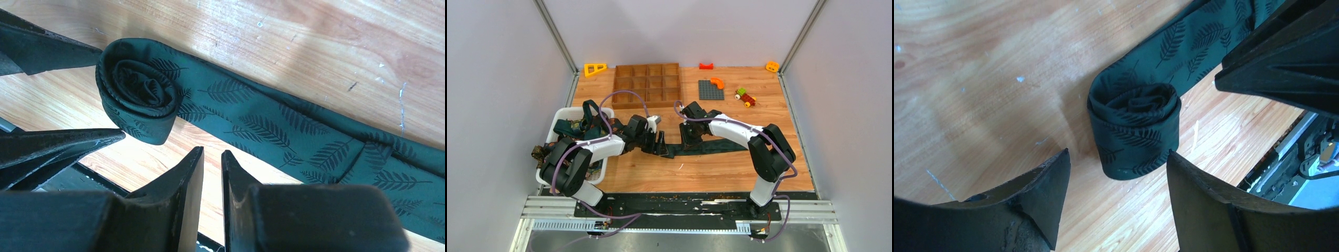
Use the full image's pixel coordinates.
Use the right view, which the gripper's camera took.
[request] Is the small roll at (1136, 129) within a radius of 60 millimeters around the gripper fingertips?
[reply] Yep
